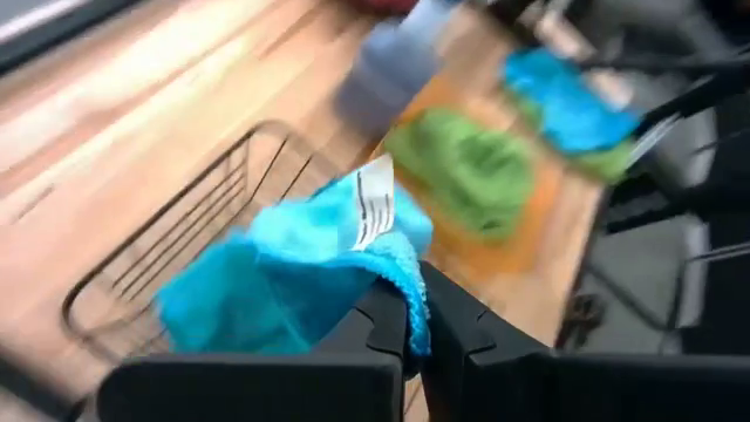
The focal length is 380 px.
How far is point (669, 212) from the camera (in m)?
0.866
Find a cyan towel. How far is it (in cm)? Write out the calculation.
Location: (584, 128)
Endpoints: (505, 62), (614, 146)
Span in the image = sqrt((614 - 505)^2 + (146 - 62)^2) = 138 px
Actual span: about 26.8 cm
Distance = focal length * actual span / span in the image = 380 * 26.8 / 138 = 73.8 cm
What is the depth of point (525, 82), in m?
0.724
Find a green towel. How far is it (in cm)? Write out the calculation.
Location: (466, 160)
Endpoints: (386, 135), (526, 200)
Span in the image = sqrt((526 - 386)^2 + (200 - 135)^2) = 154 px
Actual span: about 21.0 cm
Distance = focal length * actual span / span in the image = 380 * 21.0 / 154 = 51.8 cm
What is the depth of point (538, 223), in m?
0.632
